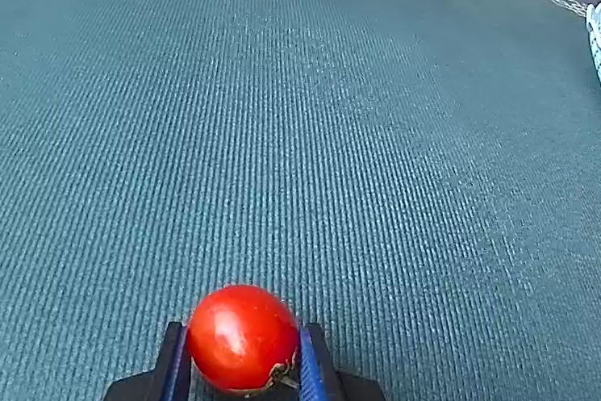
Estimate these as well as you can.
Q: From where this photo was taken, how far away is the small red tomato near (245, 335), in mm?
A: about 112 millimetres
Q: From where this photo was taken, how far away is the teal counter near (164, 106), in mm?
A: about 213 millimetres
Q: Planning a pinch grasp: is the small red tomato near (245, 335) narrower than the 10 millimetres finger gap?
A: no
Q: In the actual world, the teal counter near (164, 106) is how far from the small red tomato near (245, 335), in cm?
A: about 13.1 centimetres
